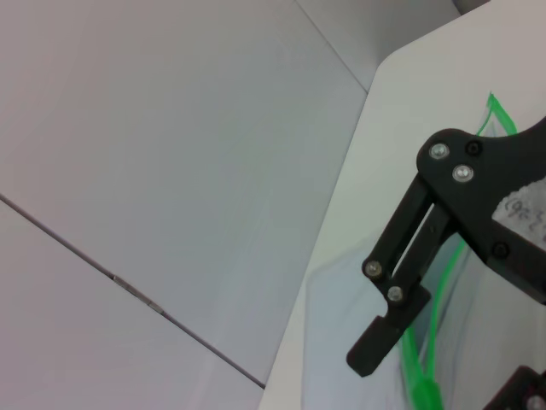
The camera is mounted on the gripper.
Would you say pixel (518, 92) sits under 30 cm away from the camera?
No
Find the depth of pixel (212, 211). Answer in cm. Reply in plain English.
The range from the camera to pixel (212, 211) is 44.8 cm.
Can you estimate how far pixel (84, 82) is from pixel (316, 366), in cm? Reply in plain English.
Taking depth into account, pixel (316, 366) and pixel (84, 82) are 28.4 cm apart.
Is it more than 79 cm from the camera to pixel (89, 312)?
No
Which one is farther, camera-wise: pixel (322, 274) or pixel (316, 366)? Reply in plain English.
For pixel (322, 274) versus pixel (316, 366), the deeper object is pixel (322, 274).
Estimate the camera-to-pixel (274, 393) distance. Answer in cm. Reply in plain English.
Pixel (274, 393) is at a depth of 43.6 cm.
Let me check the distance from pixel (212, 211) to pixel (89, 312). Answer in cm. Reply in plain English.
Measured point to point, pixel (212, 211) and pixel (89, 312) are 13.7 cm apart.
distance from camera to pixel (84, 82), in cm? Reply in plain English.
Relative to the camera, pixel (84, 82) sits at a depth of 38.7 cm.
